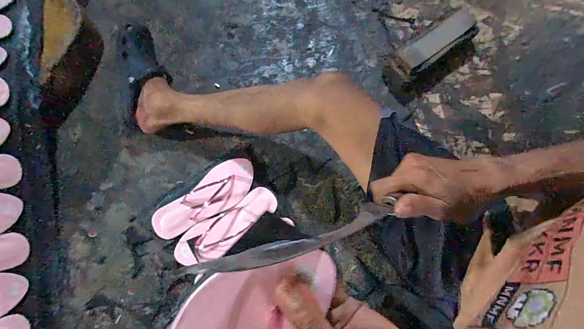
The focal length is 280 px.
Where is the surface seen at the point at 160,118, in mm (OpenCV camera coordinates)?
(-298, -104, 630)

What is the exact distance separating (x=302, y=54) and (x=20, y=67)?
65.3cm

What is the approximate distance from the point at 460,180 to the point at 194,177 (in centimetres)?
54.6

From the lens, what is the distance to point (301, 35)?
73.2 centimetres

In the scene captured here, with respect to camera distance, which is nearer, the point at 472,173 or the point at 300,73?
the point at 472,173

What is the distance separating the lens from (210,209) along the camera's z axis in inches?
24.59

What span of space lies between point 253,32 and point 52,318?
2.625ft

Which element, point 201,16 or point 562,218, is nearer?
point 562,218

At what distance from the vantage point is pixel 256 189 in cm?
63.3

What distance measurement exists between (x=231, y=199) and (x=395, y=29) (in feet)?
1.936

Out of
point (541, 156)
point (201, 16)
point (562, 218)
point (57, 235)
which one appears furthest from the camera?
point (201, 16)

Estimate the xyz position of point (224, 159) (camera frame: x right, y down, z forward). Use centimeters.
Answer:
(-16.2, -1.3, 66.8)

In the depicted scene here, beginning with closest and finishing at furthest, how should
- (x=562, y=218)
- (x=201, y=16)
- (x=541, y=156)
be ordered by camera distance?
(x=562, y=218), (x=541, y=156), (x=201, y=16)

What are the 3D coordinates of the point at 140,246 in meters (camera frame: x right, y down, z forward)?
(-0.340, 0.184, 0.625)

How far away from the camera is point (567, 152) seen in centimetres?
32.1

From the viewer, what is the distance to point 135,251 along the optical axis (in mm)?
623

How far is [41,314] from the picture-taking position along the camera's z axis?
0.576 m

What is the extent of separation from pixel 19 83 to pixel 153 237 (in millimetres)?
458

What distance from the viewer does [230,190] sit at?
0.630m

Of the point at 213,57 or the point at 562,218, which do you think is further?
the point at 213,57

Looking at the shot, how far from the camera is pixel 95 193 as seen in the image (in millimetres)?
645

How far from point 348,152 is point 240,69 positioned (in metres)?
0.395

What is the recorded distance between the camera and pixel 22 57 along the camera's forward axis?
0.636 metres
